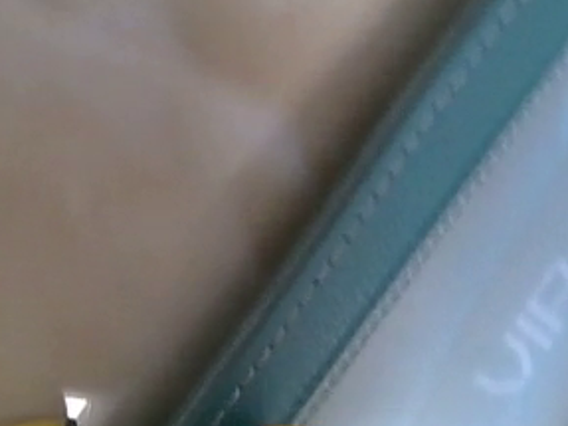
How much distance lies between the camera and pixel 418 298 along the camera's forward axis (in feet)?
0.331

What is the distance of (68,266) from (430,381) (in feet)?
0.171

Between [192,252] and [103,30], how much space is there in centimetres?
2.9

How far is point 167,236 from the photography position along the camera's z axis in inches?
3.49

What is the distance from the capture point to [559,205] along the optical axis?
11.0 cm

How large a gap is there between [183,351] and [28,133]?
3.5 cm

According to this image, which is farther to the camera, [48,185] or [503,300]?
[503,300]

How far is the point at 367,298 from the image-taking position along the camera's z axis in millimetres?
96

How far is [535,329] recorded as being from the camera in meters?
0.117

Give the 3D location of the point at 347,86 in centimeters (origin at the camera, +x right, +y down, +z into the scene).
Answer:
(0.7, -1.5, 9.4)

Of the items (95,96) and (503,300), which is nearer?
(95,96)

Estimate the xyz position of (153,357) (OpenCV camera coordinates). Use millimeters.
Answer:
(-16, 17, 94)

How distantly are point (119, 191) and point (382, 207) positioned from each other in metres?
0.030

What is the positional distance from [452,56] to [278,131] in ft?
0.071

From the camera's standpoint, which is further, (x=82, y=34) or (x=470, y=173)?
(x=470, y=173)

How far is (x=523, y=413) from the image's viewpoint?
12.3 cm

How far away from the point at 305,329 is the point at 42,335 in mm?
30

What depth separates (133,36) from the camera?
77mm

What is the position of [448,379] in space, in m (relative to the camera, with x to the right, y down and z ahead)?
(0.022, 0.022, 0.110)

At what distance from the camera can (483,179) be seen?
10.0cm

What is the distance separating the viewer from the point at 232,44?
0.084 m
